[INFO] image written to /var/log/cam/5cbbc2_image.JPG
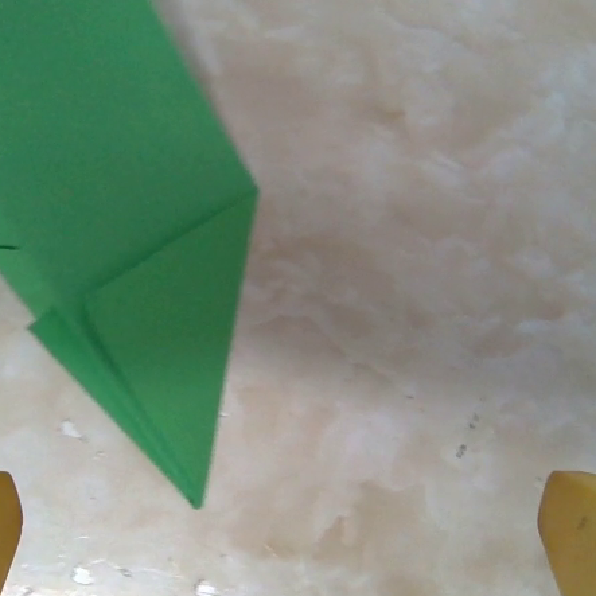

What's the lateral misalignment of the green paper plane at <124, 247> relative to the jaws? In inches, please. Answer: 2.2 to the left
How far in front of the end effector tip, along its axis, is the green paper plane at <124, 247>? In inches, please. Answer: 4.4
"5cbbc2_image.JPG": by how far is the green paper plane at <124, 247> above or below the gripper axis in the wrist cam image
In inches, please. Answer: 0.2 up
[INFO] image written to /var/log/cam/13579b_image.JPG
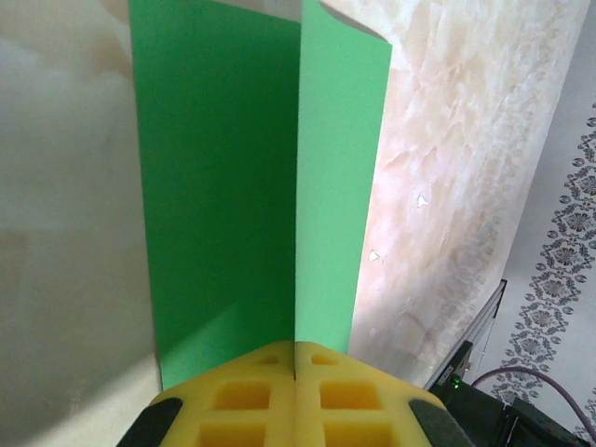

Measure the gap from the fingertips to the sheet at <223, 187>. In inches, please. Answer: 1.9
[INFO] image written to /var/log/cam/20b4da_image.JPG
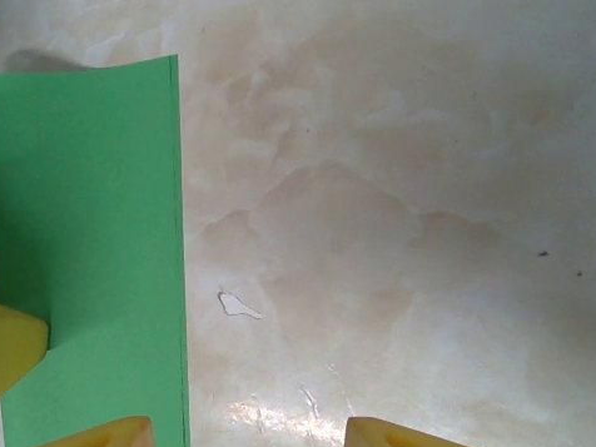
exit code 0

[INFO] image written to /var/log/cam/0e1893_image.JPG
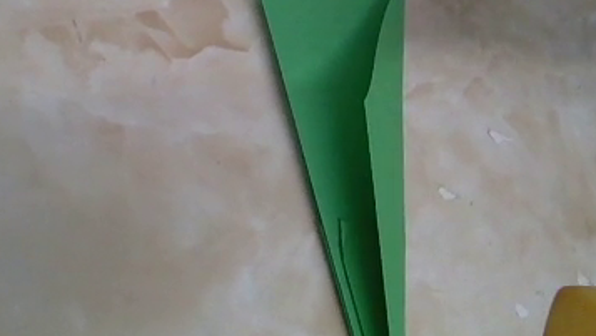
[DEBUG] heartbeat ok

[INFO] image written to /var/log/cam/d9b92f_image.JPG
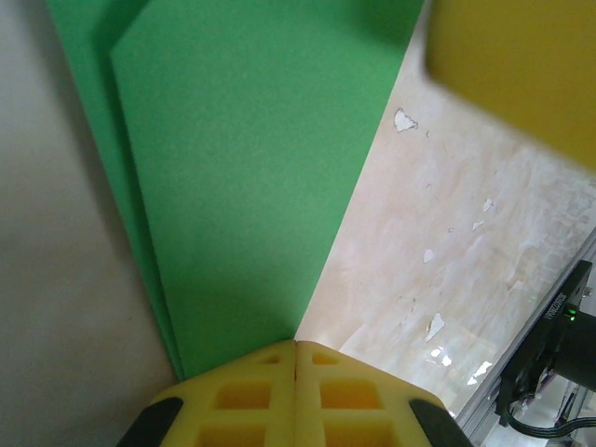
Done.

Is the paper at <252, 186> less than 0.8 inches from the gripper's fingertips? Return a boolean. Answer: False
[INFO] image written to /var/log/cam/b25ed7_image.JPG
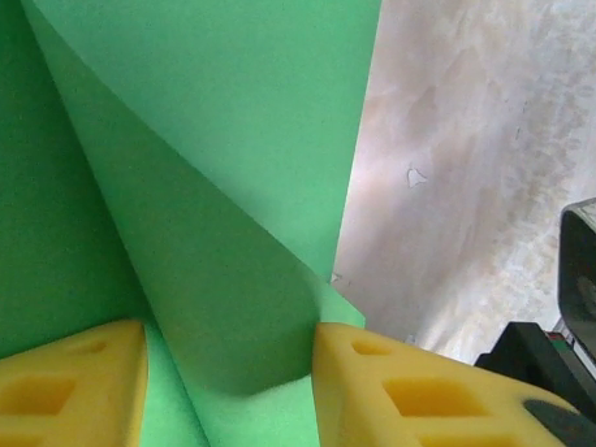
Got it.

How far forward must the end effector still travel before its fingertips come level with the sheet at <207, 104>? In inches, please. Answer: 0.8
